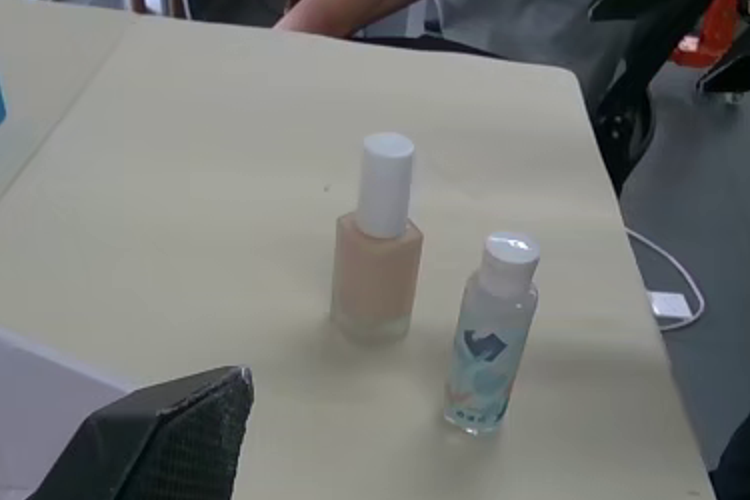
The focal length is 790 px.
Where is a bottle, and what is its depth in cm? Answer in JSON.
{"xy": [499, 301], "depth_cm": 32.6}
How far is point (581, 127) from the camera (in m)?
0.64
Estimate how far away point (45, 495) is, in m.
0.07
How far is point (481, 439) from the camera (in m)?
0.37
